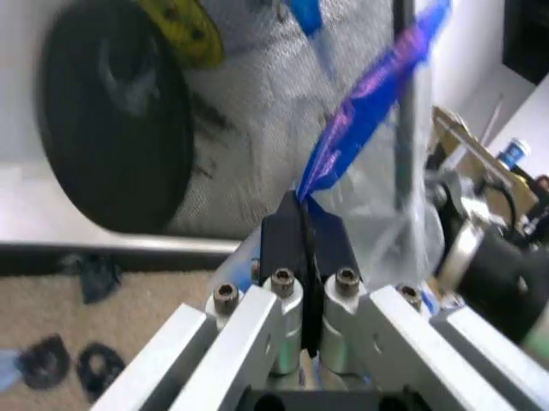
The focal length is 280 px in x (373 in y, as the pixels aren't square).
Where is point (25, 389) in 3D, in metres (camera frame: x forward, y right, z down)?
(0.358, -0.319, 0.175)

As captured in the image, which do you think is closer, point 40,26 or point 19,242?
point 40,26

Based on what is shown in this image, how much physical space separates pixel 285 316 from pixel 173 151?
36.6cm

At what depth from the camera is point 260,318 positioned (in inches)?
2.89

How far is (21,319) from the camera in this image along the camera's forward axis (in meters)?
0.40

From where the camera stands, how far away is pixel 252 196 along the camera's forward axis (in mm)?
458

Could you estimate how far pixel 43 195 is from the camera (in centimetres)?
39.0

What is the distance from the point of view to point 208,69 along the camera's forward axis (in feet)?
1.23

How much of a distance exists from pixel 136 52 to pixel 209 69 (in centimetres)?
8.9

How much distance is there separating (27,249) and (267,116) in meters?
0.39

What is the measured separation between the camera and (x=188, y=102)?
0.39 m

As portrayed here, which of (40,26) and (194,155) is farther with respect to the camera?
(194,155)

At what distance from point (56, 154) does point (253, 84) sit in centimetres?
24.9

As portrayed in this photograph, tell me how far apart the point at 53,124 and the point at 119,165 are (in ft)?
0.28

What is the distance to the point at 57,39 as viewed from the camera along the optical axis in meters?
0.27

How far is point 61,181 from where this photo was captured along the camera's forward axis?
0.34 metres

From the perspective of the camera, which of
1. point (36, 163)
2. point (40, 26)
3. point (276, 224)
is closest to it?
point (276, 224)

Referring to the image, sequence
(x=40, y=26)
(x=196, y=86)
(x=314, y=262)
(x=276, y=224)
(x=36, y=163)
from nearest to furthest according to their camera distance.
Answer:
(x=314, y=262), (x=276, y=224), (x=40, y=26), (x=36, y=163), (x=196, y=86)

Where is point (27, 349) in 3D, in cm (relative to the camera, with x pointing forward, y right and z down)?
(38.1, -33.7, 14.6)

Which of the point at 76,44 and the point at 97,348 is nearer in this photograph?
the point at 76,44

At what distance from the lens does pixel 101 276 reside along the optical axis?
1.598 feet

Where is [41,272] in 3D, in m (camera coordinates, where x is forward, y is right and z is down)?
(0.439, -0.368, 0.077)

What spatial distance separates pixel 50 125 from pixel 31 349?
0.25 metres
